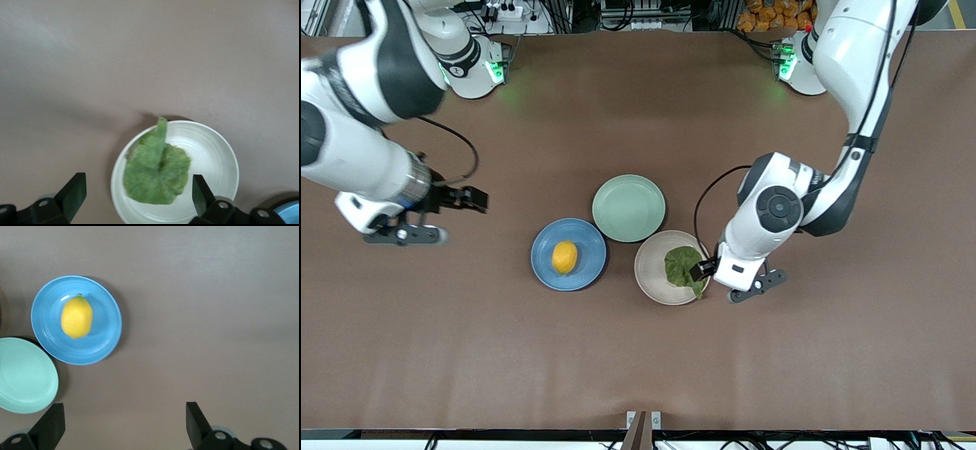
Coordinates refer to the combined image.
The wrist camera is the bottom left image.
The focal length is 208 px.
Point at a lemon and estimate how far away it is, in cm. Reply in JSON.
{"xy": [77, 316], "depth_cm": 40.2}
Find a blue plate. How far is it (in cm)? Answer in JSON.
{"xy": [107, 339], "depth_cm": 45.7}
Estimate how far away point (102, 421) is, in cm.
52.7
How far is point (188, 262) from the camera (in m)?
0.420
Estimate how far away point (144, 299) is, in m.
0.444
